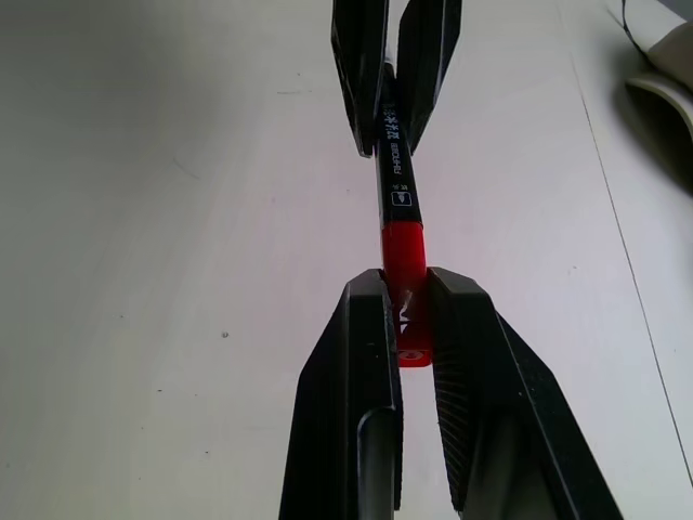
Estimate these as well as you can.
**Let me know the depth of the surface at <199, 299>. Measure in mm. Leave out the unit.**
144

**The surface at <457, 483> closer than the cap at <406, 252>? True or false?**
true

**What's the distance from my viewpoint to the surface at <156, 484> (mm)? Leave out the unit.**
115

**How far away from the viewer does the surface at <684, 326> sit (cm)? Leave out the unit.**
24.1

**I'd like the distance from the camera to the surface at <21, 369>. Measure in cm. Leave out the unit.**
11.4

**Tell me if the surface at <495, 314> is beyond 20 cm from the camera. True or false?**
false

